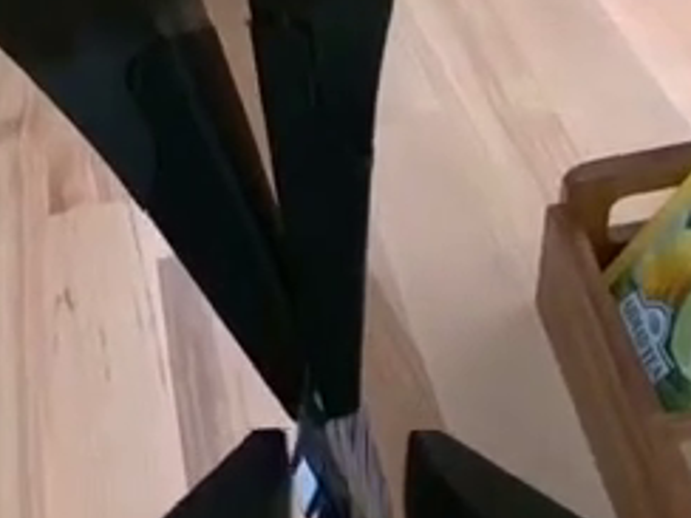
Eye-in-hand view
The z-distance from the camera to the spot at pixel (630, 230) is 29 cm.
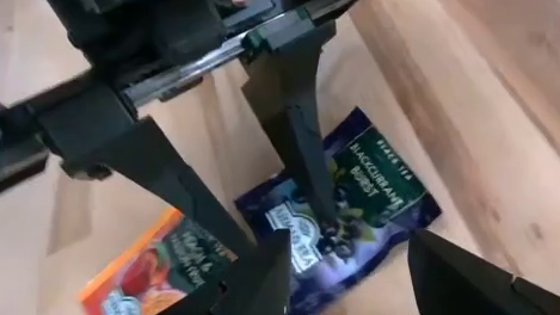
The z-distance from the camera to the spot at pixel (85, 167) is 13 cm.
